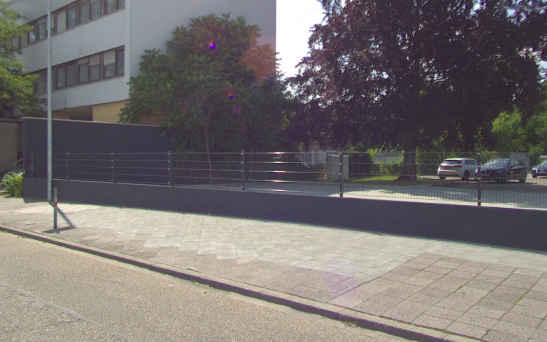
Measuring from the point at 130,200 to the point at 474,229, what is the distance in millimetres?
8966

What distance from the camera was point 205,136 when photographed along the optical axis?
25923 millimetres

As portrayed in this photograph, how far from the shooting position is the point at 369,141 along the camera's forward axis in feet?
97.1

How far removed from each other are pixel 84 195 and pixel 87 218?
359 centimetres

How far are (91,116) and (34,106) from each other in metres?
5.99

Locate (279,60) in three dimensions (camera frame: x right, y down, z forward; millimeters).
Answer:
(330, -5873, 25321)

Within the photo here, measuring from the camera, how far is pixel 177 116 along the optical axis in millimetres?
21421

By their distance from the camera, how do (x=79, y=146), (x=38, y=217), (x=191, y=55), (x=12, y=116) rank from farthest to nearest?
(x=12, y=116) > (x=191, y=55) > (x=79, y=146) > (x=38, y=217)

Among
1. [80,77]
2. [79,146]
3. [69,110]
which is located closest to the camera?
[79,146]

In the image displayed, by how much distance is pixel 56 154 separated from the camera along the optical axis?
17.4 meters

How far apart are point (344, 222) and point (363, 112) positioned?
1609 centimetres

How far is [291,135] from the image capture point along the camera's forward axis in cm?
2583

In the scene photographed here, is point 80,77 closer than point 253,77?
No

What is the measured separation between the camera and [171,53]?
919 inches

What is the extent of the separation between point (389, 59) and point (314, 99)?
5972mm

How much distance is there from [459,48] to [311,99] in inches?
283

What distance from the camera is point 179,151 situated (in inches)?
832

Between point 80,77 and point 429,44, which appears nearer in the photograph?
point 429,44

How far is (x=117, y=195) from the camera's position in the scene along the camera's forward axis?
13245mm

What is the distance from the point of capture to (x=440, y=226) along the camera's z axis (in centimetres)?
809

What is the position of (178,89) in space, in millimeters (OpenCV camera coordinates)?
(-4466, -3678, 21466)

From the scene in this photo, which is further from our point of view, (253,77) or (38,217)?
(253,77)

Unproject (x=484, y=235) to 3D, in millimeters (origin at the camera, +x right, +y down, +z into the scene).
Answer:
(3334, 985, 7687)
